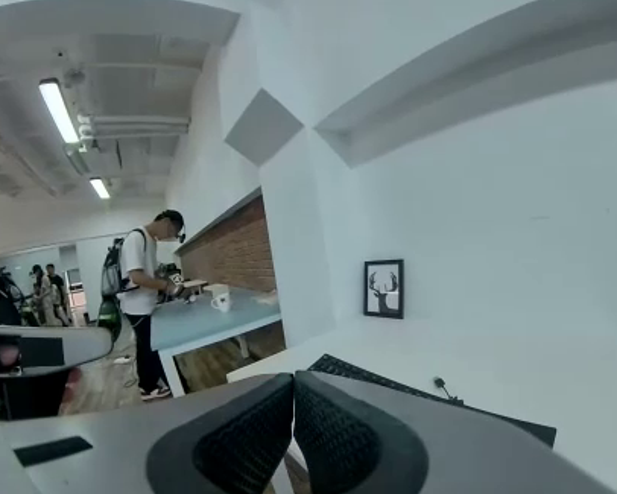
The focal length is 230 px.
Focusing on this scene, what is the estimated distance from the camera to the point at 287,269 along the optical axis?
3.304ft

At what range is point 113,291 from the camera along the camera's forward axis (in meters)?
1.347

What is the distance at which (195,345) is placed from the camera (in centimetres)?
92.5

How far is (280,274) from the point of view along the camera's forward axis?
41.98 inches

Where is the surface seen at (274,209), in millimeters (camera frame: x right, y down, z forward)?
(-156, -175, 1041)

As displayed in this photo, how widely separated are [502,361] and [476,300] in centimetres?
23.6

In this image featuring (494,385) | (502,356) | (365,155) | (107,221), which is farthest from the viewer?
(107,221)

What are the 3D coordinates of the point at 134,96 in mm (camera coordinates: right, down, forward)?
(-2004, -1792, 2012)

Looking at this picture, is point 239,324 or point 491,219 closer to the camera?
point 491,219

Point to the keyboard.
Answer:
(423, 394)

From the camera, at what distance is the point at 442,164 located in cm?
62.7

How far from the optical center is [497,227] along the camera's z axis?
52.5 cm

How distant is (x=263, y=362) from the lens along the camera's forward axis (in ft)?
1.911

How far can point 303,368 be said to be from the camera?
20.30 inches

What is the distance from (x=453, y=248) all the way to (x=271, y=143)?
808 mm

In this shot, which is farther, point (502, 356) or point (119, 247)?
point (119, 247)

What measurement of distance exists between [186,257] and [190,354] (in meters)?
2.409

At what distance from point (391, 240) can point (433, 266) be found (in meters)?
0.176
